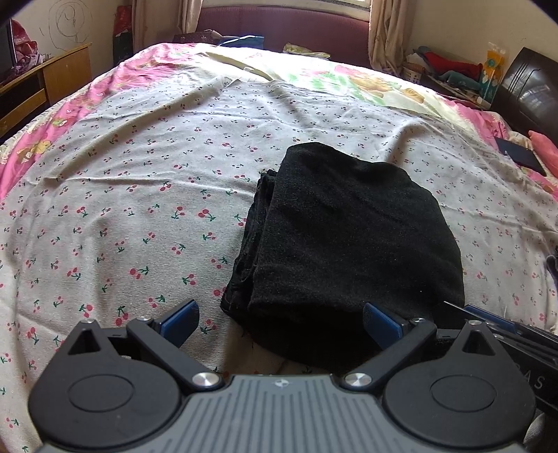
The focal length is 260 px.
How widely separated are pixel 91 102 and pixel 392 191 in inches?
28.85

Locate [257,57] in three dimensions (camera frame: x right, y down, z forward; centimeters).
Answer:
(-8.9, -68.6, 78.1)

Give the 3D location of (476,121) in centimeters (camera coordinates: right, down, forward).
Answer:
(72.7, -45.0, 68.1)

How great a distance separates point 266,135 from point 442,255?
300mm

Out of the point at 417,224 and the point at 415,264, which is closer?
the point at 415,264

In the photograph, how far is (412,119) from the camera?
1.623ft

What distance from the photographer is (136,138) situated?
1.081ft

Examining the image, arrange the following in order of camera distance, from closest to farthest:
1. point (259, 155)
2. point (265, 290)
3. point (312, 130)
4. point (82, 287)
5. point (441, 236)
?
point (265, 290), point (82, 287), point (441, 236), point (259, 155), point (312, 130)

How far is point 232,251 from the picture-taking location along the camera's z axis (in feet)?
0.756

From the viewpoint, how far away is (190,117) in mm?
384

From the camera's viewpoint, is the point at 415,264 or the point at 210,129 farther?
the point at 210,129

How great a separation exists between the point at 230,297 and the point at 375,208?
0.502 feet

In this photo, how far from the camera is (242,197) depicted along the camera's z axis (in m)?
0.274

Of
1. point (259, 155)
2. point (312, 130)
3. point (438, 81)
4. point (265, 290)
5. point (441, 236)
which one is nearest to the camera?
point (265, 290)

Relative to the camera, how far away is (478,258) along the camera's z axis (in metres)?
0.254

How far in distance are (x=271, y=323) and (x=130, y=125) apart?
37.0 centimetres

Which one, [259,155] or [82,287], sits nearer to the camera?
[82,287]

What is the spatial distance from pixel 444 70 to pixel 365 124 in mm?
1590

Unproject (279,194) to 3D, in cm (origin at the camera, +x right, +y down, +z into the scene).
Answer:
(-0.2, -3.9, 20.7)

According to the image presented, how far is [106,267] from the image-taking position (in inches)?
7.80

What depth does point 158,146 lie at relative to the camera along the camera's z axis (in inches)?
12.59

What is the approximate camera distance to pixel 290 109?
45.8 cm

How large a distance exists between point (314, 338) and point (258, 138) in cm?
31.2
